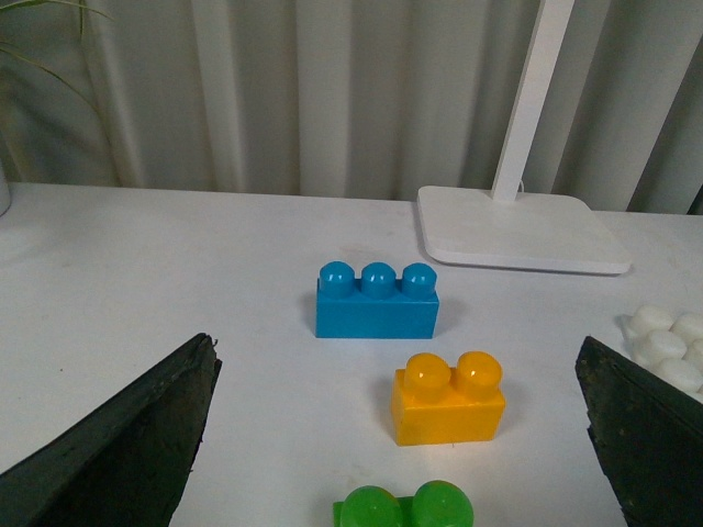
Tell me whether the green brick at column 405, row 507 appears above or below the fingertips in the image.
Below
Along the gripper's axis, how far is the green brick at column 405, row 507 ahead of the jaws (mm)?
41 mm
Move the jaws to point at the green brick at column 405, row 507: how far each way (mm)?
Right by 15 mm / down by 131 mm
